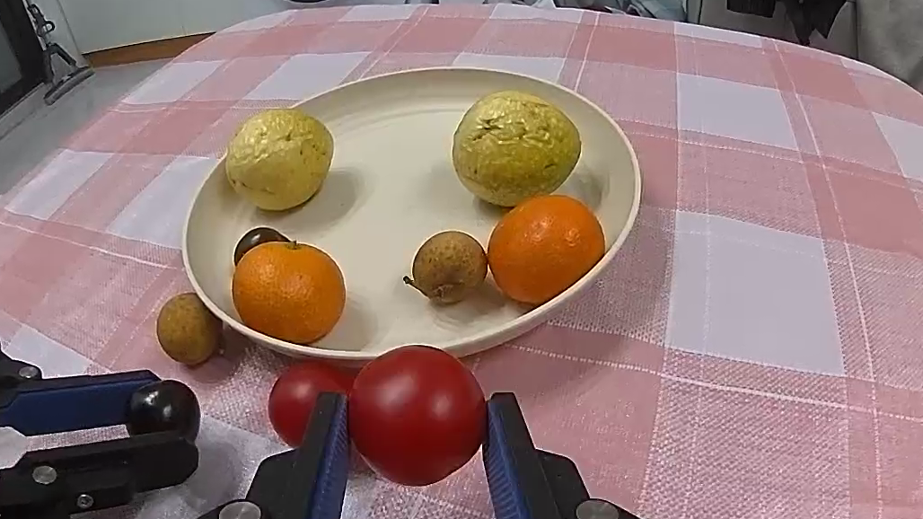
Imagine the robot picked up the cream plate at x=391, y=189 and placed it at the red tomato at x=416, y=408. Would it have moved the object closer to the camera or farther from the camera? closer
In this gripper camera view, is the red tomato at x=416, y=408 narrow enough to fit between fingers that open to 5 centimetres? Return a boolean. true
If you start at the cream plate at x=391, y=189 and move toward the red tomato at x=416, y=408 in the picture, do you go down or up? down
